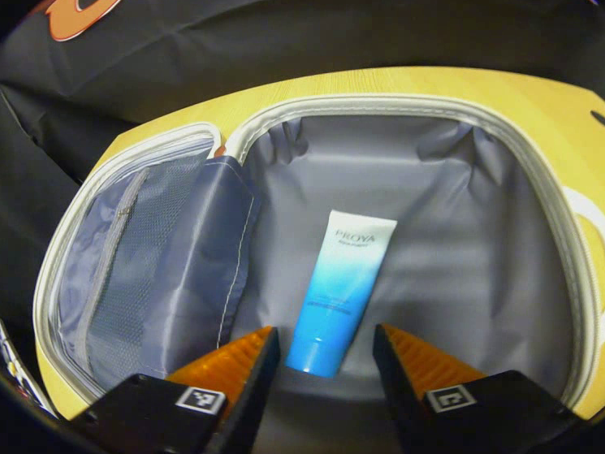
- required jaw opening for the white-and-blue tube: 37 mm.
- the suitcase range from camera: 119 mm.
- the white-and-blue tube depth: 145 mm.
